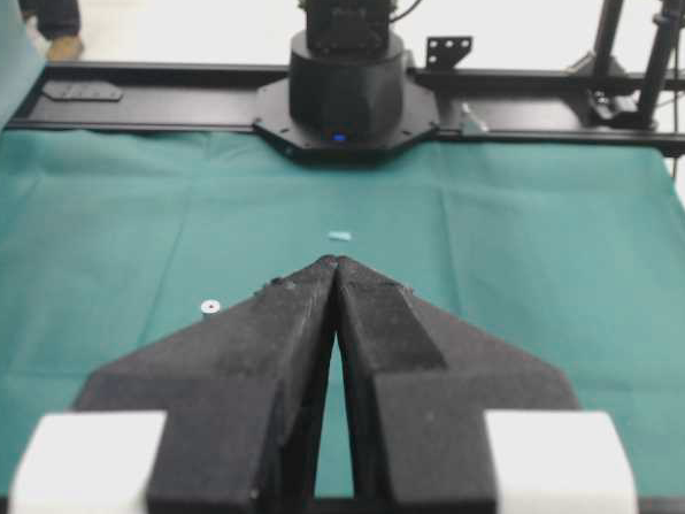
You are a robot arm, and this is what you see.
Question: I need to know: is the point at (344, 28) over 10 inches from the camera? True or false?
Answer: true

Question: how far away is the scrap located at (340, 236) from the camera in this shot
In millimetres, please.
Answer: approx. 616 millimetres

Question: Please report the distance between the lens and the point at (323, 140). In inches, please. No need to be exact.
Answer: approx. 28 inches

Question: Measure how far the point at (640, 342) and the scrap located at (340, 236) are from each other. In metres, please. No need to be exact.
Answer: approx. 0.25 metres

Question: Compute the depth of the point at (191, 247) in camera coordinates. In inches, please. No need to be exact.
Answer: approx. 23 inches

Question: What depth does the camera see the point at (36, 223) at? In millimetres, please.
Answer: approx. 606 millimetres

